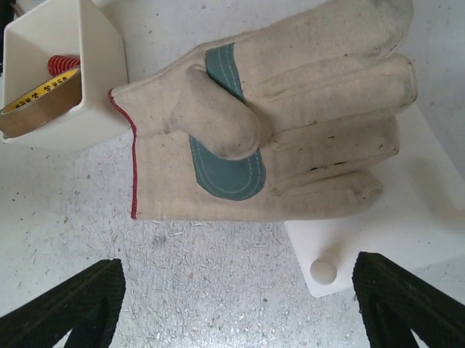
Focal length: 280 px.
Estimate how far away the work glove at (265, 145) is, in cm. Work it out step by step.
Real span ~ 13.0 cm
Edge pixels: (259, 30), (269, 220)
Span in the image = sqrt((269 - 259)**2 + (220 - 30)**2) = 190 px
Distance = focal length * real span / span in the image = 280 * 13.0 / 190 = 19.2 cm
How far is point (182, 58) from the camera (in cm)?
20.0
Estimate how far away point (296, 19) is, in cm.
14.9
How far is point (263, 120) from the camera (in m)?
0.18
